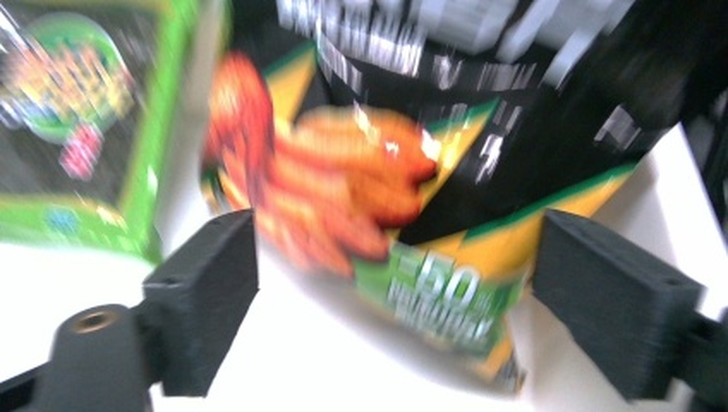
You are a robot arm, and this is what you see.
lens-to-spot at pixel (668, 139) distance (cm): 23
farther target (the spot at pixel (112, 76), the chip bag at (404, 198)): spot at pixel (112, 76)
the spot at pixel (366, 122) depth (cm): 9
